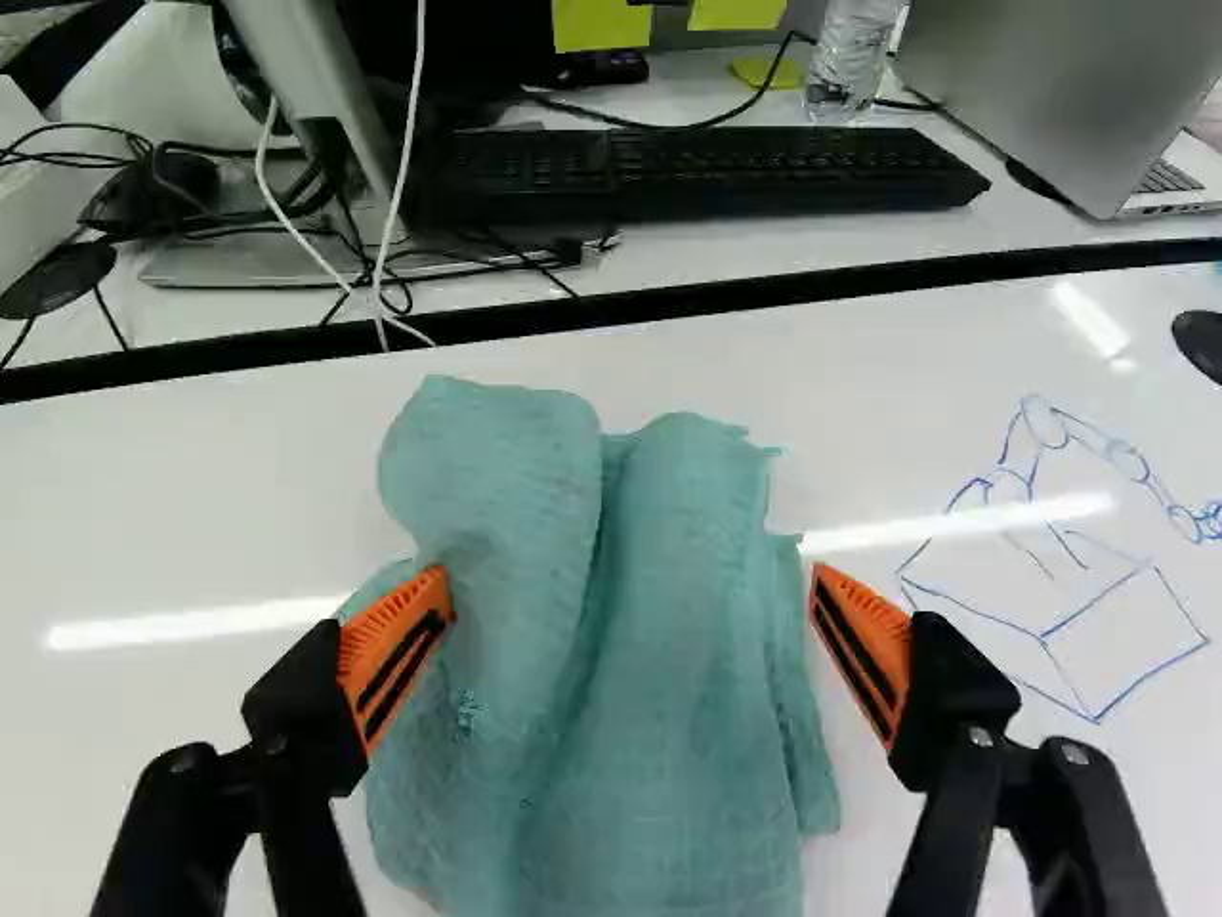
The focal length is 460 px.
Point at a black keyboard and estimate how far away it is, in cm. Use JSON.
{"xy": [493, 176], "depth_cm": 32.8}
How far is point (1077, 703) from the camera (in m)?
0.183
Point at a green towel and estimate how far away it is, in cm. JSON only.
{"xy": [604, 746], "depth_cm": 15.4}
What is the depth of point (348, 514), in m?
0.227
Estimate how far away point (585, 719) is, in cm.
16.0
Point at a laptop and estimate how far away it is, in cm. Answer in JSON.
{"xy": [1083, 90], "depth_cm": 33.2}
